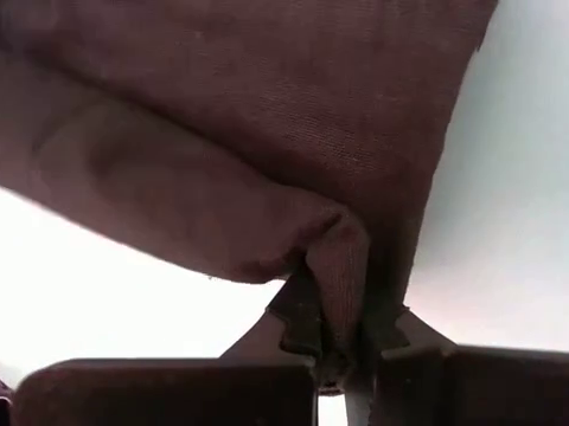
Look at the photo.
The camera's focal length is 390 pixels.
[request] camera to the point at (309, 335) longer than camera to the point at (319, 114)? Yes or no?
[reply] No
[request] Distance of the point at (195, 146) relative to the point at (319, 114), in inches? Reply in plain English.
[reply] Measured in 3D, the distance from the point at (319, 114) to the point at (195, 146) is 1.7 in.
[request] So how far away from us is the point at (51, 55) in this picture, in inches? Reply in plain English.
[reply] Looking through the camera, the point at (51, 55) is about 5.7 in away.
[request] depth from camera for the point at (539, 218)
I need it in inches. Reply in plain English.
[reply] The depth of the point at (539, 218) is 4.0 in.
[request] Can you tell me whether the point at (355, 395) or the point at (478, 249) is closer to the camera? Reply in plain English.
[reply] Between the point at (355, 395) and the point at (478, 249), the one closer to the camera is the point at (355, 395).
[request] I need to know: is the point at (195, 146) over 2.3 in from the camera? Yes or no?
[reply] Yes
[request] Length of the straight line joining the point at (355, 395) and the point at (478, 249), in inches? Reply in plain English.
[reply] The distance of the point at (355, 395) from the point at (478, 249) is about 2.5 in.
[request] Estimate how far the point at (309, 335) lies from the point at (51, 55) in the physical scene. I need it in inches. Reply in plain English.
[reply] The actual distance between the point at (51, 55) and the point at (309, 335) is close to 5.7 in.
